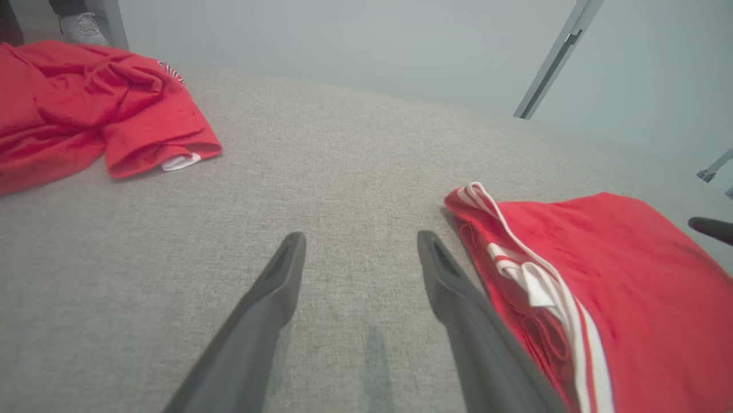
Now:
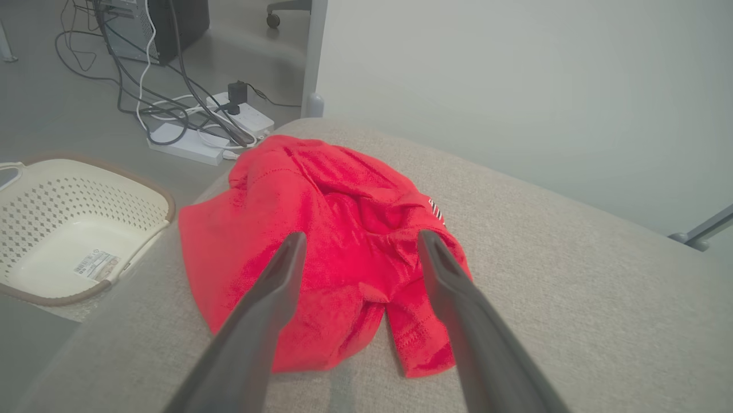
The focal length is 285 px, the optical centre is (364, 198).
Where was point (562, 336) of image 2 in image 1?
[301, 144]
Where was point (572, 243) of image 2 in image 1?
[341, 99]
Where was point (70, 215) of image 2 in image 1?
out of view
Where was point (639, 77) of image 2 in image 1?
out of view
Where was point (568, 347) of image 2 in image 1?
[304, 148]
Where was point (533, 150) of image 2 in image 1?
[349, 67]
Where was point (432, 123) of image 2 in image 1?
[248, 58]
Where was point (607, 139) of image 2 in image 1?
[404, 42]
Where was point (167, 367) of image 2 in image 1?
out of view
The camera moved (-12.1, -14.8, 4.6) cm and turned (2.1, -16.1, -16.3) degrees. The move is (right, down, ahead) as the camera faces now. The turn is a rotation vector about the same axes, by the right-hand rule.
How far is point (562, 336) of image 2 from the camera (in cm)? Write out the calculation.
In image 1: (301, 144)
Lens distortion: small
Without the rotation = (301, 144) rotated by (-2.1, 16.1, 16.3) degrees = (397, 151)
Disparity in y = 151 - 336 = -185 px
Pixels from centre = 151 - 198 = -47 px
Depth = (focal length * move down - pixels from centre * move ahead) / disparity = (285 * (-14.8) - (-47) * 4.6) / (-185) = (-4218 - (-216.2)) / (-185) = -4001.8 / (-185) = 21.6 cm
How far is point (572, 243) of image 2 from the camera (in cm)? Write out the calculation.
In image 1: (341, 99)
Lens distortion: small
Without the rotation = (341, 99) rotated by (-2.1, 16.1, 16.3) degrees = (449, 117)
Disparity in y = 117 - 243 = -126 px
Pixels from centre = 117 - 198 = -81 px
Depth = (focal length * move down - pixels from centre * move ahead) / disparity = (285 * (-14.8) - (-81) * 4.6) / (-126) = (-4218 - (-372.6)) / (-126) = -3845.4 / (-126) = 30.5 cm
